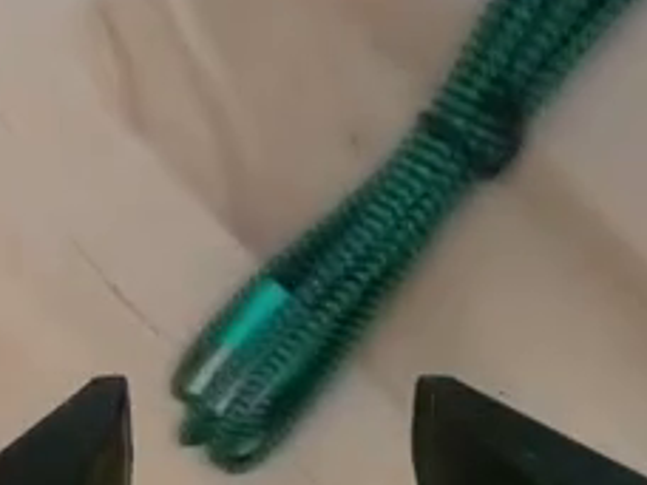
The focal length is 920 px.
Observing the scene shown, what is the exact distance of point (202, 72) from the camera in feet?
0.600

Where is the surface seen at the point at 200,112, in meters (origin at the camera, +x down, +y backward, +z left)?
(-0.026, -0.184, 0.025)

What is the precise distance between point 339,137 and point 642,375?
0.221 feet

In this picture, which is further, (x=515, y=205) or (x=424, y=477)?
(x=515, y=205)

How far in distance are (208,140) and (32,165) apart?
0.044 meters

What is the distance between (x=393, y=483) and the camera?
0.597 ft

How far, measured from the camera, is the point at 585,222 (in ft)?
0.539

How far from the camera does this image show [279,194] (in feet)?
0.595

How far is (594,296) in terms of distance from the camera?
16.5 centimetres

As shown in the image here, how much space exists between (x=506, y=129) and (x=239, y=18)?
5.7 centimetres

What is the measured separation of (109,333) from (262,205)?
0.155 feet

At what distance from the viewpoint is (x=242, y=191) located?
0.603 ft

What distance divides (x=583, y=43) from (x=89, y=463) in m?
0.110

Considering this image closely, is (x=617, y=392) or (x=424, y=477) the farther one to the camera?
(x=617, y=392)

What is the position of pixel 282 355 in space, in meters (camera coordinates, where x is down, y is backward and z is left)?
(0.021, -0.168, 0.008)

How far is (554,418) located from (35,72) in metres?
0.127

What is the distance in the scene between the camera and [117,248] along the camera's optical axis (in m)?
0.195

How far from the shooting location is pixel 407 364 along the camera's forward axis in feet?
0.584

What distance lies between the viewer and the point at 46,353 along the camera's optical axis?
0.205 metres

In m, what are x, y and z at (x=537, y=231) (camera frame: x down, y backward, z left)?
(-0.002, -0.167, -0.036)
